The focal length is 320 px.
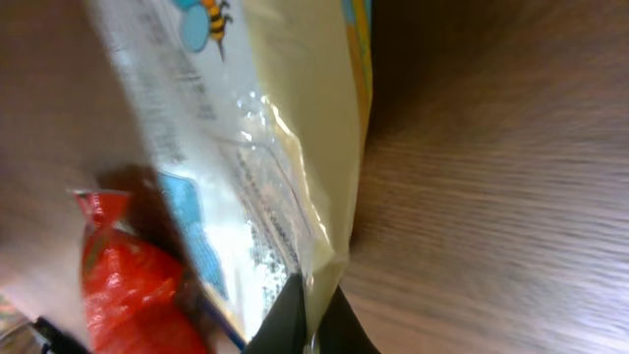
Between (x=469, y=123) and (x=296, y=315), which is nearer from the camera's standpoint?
(x=296, y=315)

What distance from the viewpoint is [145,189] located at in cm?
20.2

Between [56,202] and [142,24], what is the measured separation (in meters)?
0.258

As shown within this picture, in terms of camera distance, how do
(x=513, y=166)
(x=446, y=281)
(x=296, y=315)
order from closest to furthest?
(x=296, y=315) < (x=513, y=166) < (x=446, y=281)

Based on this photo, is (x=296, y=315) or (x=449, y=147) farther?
(x=449, y=147)

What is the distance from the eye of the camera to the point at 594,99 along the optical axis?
7.7cm

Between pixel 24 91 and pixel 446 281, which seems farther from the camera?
pixel 24 91

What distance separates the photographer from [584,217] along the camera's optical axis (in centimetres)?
8.7

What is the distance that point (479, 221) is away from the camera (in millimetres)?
102

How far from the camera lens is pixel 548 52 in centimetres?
7.8

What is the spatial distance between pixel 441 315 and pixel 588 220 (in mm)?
61

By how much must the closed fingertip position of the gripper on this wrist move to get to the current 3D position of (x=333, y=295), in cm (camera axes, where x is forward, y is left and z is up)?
(-1.8, -0.6, 0.6)

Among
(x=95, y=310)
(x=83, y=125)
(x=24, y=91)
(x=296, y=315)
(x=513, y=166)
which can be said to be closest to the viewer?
(x=296, y=315)

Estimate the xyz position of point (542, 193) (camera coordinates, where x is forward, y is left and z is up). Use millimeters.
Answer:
(90, -66, -5)

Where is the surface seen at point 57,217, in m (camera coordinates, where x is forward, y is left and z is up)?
(0.326, 0.263, -0.043)

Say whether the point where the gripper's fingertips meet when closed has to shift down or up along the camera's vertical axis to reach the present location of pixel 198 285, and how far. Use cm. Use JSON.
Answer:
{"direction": "down", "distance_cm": 3.7}

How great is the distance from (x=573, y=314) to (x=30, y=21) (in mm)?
315

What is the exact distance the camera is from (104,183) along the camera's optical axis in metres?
0.235

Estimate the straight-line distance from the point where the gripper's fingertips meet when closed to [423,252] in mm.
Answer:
47

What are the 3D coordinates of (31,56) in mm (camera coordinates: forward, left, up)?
(220, 195, 83)

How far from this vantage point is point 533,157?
0.088m

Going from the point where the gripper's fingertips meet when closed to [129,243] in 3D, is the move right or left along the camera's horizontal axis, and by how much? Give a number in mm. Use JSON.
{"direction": "left", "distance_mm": 112}

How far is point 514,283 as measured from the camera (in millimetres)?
104

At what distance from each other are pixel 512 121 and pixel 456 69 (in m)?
0.021

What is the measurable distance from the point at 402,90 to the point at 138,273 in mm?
183

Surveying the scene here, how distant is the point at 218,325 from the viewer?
0.710ft
